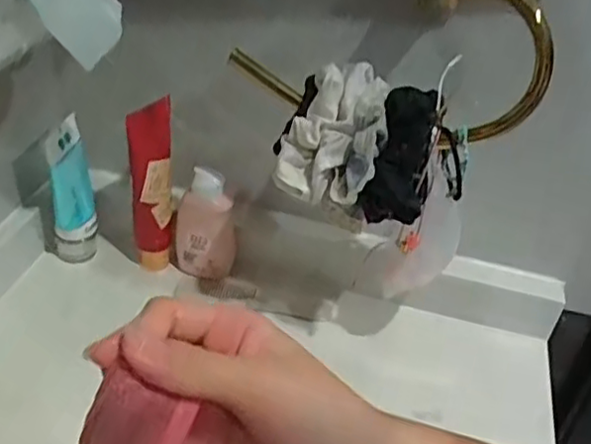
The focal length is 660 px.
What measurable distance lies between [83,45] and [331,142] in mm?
174

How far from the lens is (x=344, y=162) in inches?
17.84

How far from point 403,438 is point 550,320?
15.27 inches

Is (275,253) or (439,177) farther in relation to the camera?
(275,253)

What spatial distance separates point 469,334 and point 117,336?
1.521 feet

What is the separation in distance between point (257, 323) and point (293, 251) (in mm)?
368

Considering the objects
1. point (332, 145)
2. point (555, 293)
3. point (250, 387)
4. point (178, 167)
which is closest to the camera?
point (250, 387)

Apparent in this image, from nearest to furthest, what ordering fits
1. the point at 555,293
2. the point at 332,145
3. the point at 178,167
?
1. the point at 332,145
2. the point at 555,293
3. the point at 178,167

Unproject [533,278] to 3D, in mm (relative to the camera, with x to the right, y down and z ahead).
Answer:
(217, 52, 593)

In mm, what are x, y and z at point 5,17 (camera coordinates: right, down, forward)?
(-172, -121, 393)

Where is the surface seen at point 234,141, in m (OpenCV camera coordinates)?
(-0.056, -0.074, 0.605)

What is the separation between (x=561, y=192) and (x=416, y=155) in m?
0.233

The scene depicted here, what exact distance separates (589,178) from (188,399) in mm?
485

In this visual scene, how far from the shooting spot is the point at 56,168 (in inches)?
22.58

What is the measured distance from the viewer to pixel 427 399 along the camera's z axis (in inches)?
22.14

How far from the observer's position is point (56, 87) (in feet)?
1.963

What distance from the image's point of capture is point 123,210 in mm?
663

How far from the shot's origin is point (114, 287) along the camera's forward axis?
0.617 m

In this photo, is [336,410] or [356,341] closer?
[336,410]

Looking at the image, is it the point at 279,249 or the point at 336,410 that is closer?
the point at 336,410

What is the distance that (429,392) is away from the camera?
1.853 feet

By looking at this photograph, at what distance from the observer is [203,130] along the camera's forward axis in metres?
0.614

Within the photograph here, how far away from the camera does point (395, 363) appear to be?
571 millimetres
